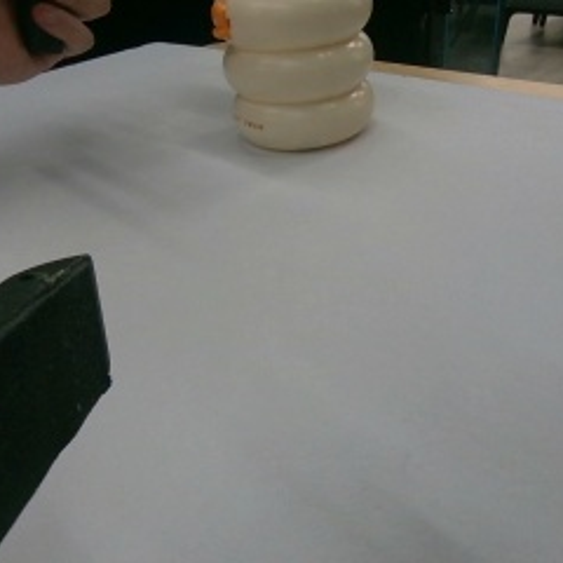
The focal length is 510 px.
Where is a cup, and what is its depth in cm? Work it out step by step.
Location: (299, 71)
Edges: (226, 76), (367, 76)
Apparent size = 367 − 226 = 141 px
True size ≈ 9.3 cm
Depth = focal length × true size / apparent size = 510 × 9.3 / 141 = 33.6 cm
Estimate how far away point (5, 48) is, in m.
0.311
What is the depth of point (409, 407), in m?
0.170
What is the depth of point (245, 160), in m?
0.347
